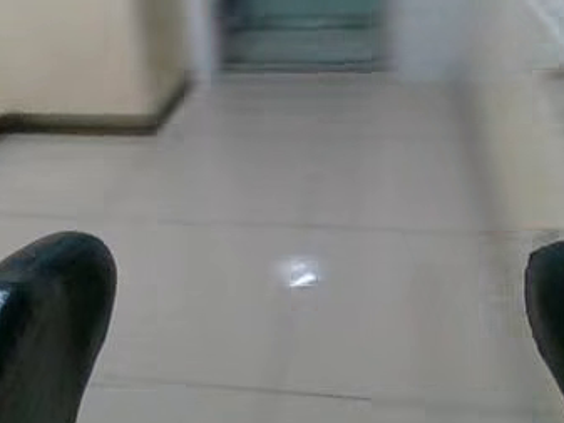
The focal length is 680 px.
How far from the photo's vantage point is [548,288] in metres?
0.095

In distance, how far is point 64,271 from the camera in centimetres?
8.4

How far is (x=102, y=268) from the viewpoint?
0.098 meters

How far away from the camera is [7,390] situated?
67 millimetres
